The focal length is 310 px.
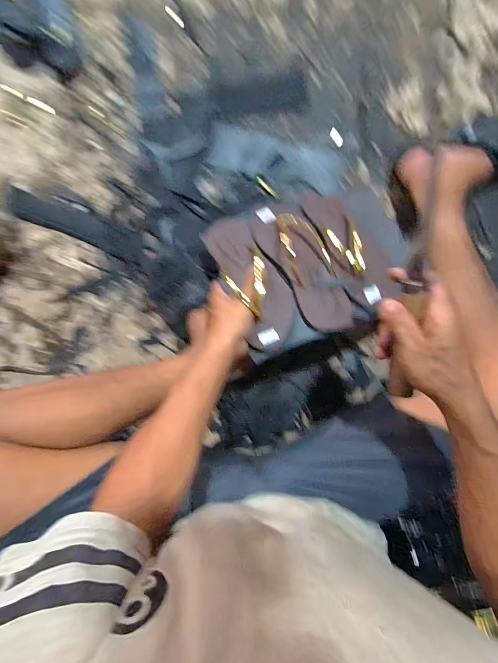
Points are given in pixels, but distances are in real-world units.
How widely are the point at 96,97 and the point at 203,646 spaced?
77.9cm

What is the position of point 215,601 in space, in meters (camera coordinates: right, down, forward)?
(-0.021, 0.167, 0.190)

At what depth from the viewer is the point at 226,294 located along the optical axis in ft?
1.406

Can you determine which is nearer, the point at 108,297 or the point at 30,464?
the point at 30,464

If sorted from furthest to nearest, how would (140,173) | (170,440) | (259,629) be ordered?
(140,173) → (170,440) → (259,629)

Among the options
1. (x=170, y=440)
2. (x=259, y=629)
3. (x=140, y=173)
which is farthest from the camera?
(x=140, y=173)

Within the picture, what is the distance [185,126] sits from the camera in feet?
1.897

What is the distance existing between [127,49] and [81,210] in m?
0.314

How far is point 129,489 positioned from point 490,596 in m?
0.368

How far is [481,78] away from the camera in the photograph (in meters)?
0.581

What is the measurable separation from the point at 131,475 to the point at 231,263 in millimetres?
311

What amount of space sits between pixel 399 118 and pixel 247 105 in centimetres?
29.4

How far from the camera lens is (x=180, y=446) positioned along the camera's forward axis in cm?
33.8

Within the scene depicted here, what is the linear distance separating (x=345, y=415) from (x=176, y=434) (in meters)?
0.370

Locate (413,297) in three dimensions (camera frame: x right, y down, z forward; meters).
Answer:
(0.167, -0.034, 0.312)

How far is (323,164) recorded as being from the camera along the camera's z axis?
1.952 ft

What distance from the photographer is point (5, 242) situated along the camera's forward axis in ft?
1.800

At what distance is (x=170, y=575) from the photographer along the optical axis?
21.5 cm

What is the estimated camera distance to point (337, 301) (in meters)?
0.434

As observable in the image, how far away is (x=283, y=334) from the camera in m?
0.425

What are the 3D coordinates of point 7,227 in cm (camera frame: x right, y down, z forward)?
(-43.2, -18.7, 54.8)

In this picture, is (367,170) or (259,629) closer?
(259,629)

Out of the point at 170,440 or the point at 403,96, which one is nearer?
the point at 170,440
